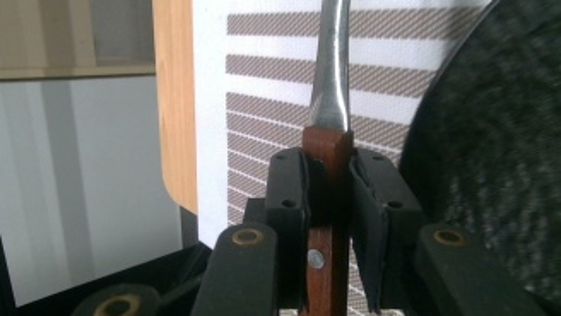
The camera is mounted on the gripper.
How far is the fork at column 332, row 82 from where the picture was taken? approximately 11 centimetres
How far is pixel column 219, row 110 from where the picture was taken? approximately 24 centimetres
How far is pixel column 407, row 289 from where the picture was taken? approximately 8 centimetres
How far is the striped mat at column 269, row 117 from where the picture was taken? approximately 21 centimetres
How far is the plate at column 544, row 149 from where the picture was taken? approximately 11 centimetres
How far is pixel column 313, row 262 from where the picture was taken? approximately 10 centimetres
